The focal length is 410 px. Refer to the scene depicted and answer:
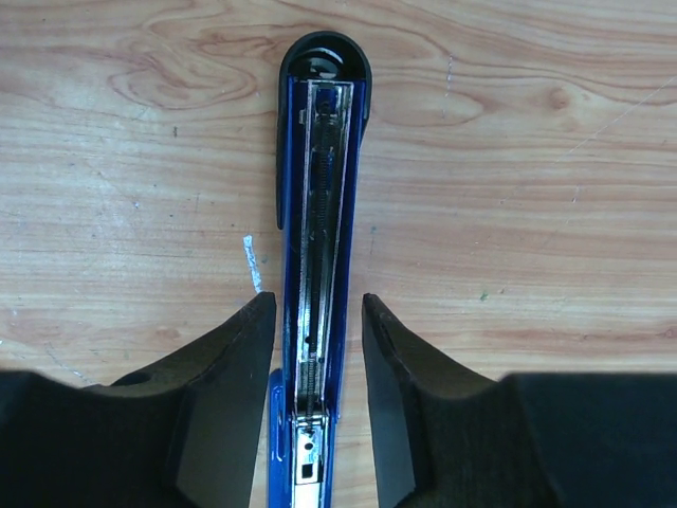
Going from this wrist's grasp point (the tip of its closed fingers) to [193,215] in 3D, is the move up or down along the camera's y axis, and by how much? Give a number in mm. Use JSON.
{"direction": "up", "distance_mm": 33}

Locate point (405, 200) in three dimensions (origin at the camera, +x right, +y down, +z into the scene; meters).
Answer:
(0.028, -0.021, 0.166)

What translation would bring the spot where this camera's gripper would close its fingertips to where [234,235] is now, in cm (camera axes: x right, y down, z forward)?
(-3.3, -2.6, 1.1)

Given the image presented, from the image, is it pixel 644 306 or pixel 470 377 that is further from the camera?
pixel 644 306

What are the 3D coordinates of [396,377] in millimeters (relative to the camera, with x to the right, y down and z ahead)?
(11, 24, 77)

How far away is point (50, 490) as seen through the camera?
0.037 metres

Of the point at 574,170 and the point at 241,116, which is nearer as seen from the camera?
the point at 241,116

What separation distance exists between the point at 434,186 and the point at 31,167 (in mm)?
146

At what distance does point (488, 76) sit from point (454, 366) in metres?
0.115

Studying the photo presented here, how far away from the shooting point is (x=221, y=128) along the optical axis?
0.143 m

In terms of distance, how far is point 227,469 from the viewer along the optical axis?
8.5 centimetres

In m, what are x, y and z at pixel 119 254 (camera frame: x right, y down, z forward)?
(-0.082, 0.001, 0.155)

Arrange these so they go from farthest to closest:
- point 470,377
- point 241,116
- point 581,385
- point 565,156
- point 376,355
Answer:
point 565,156
point 241,116
point 376,355
point 470,377
point 581,385

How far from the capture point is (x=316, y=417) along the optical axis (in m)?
0.170

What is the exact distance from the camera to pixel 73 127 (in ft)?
0.442

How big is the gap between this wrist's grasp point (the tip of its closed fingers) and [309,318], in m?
0.005

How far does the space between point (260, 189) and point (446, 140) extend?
7.4 cm

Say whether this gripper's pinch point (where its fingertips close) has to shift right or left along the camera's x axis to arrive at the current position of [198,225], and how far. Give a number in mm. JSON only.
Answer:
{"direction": "left", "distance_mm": 46}

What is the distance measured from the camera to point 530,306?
20.2 centimetres

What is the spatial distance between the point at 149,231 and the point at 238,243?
3.3 centimetres

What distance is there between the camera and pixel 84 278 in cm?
15.7

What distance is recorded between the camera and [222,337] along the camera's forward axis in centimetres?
10.1

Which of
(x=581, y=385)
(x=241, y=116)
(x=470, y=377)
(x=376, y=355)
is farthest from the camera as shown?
(x=241, y=116)

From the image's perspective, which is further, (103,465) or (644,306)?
(644,306)

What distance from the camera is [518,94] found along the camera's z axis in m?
0.156

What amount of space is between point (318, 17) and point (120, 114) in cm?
7.3

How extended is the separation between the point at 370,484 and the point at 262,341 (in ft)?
0.536
